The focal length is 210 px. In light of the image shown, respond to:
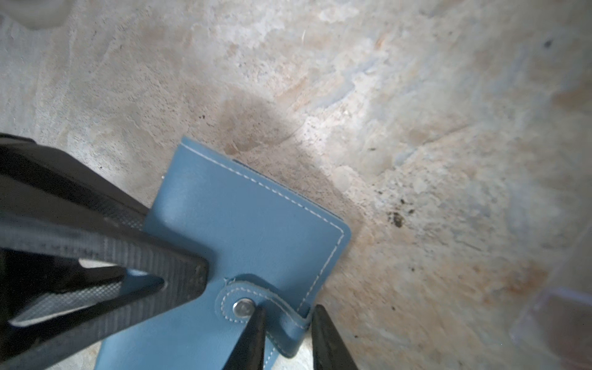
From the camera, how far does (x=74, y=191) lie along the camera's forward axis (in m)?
0.078

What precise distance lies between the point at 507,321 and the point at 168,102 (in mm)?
193

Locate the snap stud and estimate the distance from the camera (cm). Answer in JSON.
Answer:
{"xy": [244, 308], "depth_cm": 8.8}

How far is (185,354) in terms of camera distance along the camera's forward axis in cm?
9.0

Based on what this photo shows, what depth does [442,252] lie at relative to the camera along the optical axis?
8.2 centimetres

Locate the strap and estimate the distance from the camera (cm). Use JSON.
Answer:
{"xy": [281, 314], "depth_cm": 8.7}

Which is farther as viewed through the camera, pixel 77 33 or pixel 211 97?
pixel 77 33

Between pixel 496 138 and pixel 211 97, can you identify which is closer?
pixel 496 138

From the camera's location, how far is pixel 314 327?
0.085 metres

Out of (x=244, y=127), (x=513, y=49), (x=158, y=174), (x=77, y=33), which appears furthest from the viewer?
(x=77, y=33)

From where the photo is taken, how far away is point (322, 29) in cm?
9.5

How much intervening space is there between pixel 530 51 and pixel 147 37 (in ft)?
0.631

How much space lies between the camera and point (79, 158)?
0.562ft

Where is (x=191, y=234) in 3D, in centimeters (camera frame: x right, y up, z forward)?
(-3.7, -1.3, 8.1)

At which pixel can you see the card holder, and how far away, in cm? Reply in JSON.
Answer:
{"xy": [244, 224], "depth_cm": 8.4}

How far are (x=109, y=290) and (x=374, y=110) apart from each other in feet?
0.441

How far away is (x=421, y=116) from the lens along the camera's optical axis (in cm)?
8.2

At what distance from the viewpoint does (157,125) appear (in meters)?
0.137

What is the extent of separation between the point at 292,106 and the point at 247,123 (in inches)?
1.03

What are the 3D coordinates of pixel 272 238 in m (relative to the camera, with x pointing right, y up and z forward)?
(-0.005, -0.015, 0.086)
